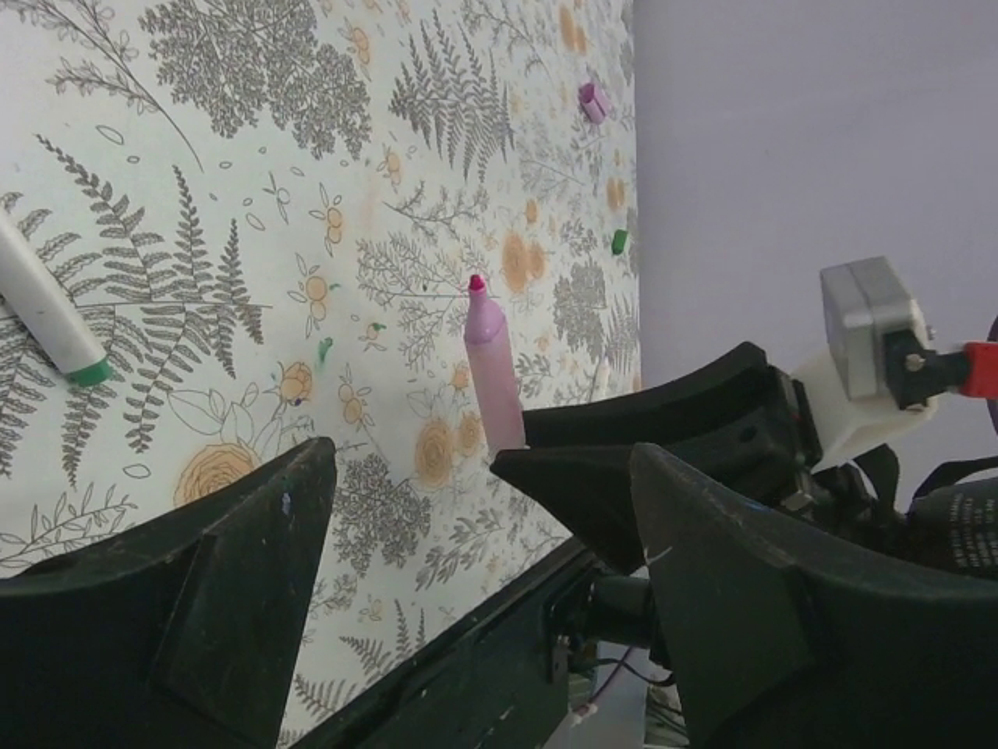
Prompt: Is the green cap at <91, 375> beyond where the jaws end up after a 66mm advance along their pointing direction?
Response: No

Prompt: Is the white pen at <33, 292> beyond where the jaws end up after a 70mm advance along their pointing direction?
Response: No

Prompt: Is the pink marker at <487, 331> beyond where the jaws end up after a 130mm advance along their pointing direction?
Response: No

